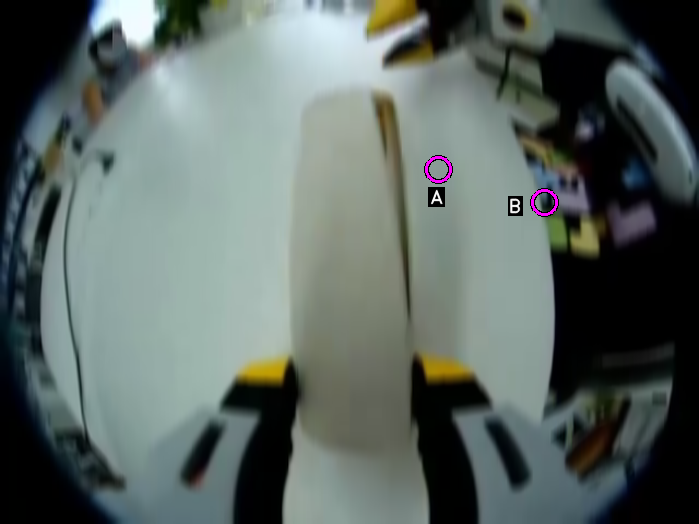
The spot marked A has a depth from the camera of 0.16 m.
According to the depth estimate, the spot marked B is 0.18 m from the camera.
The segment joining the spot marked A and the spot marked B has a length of 0.14 m.
